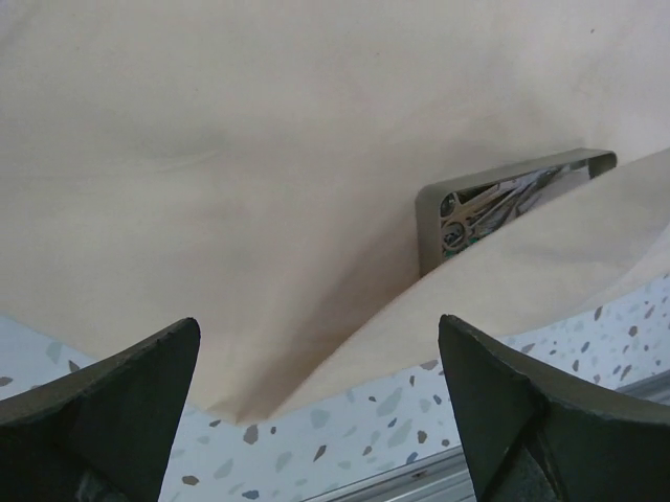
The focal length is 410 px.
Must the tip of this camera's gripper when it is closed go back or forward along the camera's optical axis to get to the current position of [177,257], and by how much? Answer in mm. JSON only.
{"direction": "forward", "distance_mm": 106}

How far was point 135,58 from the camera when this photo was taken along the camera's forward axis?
0.698ft

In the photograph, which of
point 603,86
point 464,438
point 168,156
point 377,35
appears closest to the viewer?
point 464,438

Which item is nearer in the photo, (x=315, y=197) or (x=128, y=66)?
(x=128, y=66)

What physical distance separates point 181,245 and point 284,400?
0.494 feet

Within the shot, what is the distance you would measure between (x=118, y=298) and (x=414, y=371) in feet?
0.834

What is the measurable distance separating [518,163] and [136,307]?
0.315 m

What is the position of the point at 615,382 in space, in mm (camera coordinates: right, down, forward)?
(375, 176, 554)

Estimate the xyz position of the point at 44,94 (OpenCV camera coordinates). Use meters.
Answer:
(-0.149, -0.080, 0.202)

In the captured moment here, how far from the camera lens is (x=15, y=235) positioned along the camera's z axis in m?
0.214

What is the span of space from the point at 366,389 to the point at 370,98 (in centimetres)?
23.9

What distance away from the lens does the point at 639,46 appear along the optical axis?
36.6 centimetres

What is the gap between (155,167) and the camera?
0.233m

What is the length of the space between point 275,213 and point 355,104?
0.297 ft

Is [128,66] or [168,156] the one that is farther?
[168,156]

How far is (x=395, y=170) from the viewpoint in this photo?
0.300 m

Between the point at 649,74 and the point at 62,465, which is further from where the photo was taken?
the point at 649,74

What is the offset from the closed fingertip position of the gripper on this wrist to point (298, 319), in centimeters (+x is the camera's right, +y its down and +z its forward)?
(-2.4, 2.4, 15.7)

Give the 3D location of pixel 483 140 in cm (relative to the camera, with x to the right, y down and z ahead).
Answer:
(11.3, -9.1, 32.5)

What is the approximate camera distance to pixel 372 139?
0.933 ft

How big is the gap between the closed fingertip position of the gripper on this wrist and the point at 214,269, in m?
0.141

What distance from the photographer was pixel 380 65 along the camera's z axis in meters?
0.270

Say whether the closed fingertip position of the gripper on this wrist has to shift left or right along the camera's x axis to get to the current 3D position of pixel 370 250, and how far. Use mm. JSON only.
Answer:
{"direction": "right", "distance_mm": 30}

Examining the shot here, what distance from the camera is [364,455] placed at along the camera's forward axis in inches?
15.12

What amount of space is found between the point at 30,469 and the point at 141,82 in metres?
0.206

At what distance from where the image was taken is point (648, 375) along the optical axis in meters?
0.593

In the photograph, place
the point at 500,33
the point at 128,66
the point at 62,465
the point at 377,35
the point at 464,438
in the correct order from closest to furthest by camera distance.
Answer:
the point at 62,465
the point at 464,438
the point at 128,66
the point at 377,35
the point at 500,33
